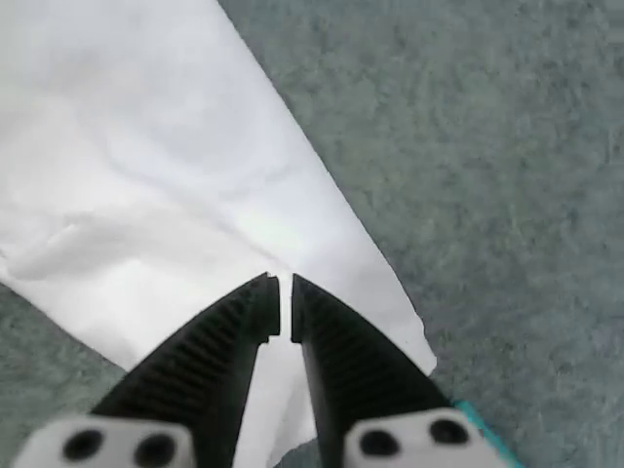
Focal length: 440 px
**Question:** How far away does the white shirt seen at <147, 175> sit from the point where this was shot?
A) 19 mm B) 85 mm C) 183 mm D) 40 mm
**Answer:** C

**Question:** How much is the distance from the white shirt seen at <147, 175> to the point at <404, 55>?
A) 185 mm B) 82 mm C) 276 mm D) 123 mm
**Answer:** D

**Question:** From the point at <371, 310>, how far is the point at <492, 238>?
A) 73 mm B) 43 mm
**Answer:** A

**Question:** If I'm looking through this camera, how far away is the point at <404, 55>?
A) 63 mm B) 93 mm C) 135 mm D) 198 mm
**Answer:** D

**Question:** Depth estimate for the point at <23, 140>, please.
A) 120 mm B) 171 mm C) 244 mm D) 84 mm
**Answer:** B

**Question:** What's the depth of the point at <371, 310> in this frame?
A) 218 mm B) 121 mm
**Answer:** A

